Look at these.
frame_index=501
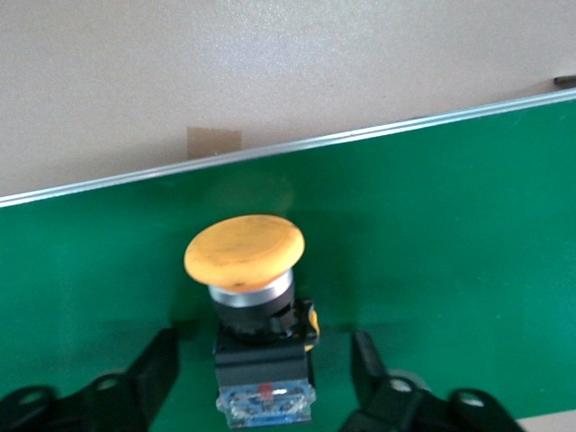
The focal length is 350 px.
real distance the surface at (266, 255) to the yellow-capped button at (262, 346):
3.4 cm.
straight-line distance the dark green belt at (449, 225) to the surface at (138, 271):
12.2 cm.
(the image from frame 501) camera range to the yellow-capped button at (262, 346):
12.3 cm.
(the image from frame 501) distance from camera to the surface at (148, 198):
12.6 cm.
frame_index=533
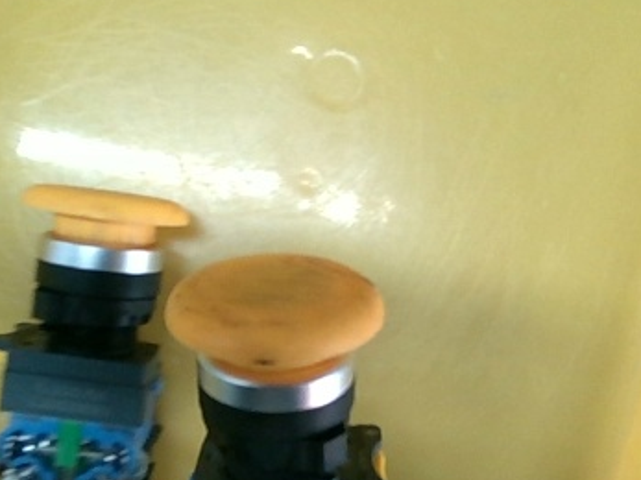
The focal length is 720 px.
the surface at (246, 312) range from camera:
13.0 cm.
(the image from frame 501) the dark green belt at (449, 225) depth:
13.5 cm.
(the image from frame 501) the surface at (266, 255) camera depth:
11.5 cm.
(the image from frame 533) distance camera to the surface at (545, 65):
20.2 cm.
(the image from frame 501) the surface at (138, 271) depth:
13.5 cm.
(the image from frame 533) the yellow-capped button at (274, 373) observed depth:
12.7 cm.
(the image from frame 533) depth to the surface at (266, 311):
13.0 cm.
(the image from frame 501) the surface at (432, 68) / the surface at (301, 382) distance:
16.4 cm.
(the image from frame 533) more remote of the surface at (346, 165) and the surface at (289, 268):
The surface at (346, 165).
